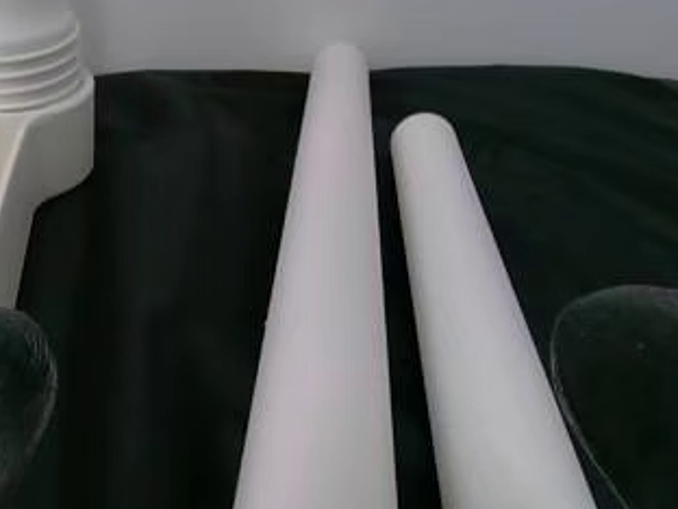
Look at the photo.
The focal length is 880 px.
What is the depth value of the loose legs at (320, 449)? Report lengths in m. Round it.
0.18m

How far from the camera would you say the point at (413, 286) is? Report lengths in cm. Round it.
27cm

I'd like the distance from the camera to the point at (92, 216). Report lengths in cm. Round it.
31cm

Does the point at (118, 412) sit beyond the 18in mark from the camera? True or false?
False

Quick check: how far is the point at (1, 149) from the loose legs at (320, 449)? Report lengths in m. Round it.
0.17m

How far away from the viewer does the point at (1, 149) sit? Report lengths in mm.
285mm

